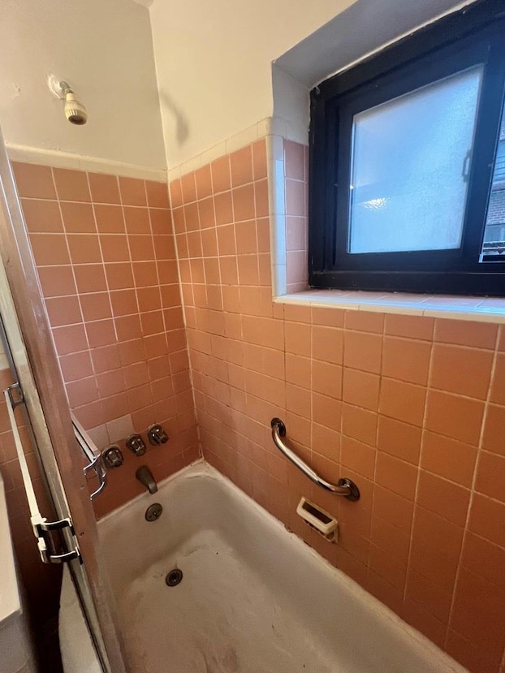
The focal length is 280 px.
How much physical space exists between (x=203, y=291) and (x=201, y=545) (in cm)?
126

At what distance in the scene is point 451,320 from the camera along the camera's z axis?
1.91 ft

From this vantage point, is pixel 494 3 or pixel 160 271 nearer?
pixel 494 3

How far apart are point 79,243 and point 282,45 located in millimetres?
878

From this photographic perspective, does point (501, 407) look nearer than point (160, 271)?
Yes

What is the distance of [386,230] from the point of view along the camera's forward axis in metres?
0.90

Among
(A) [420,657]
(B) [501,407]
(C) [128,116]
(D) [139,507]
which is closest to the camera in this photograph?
(B) [501,407]

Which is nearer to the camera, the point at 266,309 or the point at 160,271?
the point at 266,309

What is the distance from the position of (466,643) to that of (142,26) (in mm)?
2153

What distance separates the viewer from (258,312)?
1.00 metres

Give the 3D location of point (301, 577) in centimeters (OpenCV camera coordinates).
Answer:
(19, 92, 108)

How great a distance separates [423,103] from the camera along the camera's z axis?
77 cm

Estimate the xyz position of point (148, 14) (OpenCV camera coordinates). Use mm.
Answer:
(-383, -1192, 1055)

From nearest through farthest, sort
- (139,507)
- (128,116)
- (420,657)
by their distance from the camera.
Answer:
(420,657) < (128,116) < (139,507)

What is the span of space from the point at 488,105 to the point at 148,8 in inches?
47.6

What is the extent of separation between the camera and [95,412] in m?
1.15

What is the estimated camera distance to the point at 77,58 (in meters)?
0.94

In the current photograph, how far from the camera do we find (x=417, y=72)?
0.73 metres

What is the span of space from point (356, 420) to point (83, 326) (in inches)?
40.1

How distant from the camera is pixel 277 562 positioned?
3.84 feet

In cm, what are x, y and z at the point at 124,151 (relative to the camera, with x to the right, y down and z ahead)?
(-49, -71, 110)

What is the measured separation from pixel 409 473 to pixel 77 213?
1.33 meters

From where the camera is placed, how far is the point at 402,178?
0.84m
